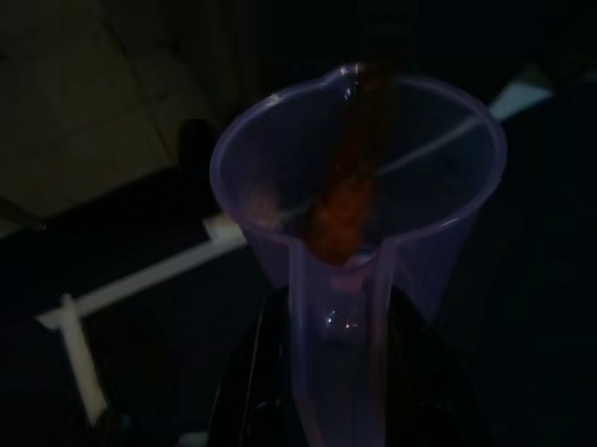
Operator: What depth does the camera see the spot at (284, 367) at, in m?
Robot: 0.079 meters
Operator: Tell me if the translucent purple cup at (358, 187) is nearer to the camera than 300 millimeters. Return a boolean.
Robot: true
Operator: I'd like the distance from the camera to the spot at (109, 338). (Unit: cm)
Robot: 61.6 centimeters
